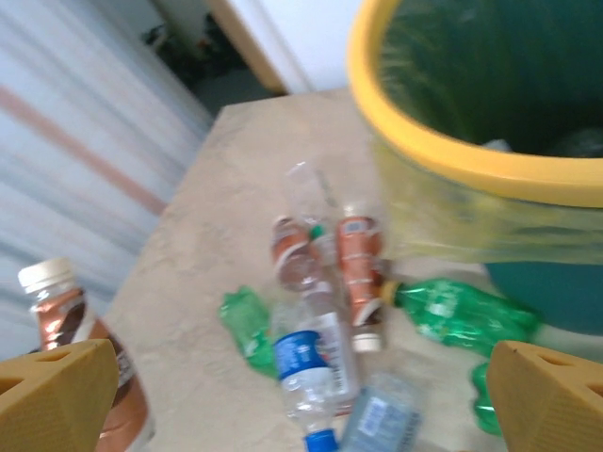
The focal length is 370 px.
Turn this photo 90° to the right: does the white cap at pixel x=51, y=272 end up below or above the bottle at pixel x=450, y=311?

Above.

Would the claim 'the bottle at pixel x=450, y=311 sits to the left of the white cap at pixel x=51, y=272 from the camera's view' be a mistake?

Yes.

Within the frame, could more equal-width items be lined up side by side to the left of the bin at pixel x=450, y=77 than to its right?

Yes.

